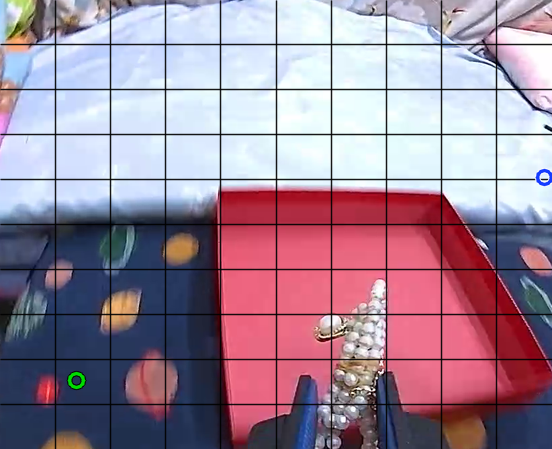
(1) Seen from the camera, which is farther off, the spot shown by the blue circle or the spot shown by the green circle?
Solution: Measured from the camera, the farther of the spot shown by the blue circle and the spot shown by the green circle is the spot shown by the blue circle.
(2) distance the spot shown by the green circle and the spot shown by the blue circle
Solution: As the crow flies, the spot shown by the green circle to the spot shown by the blue circle is 663 mm.
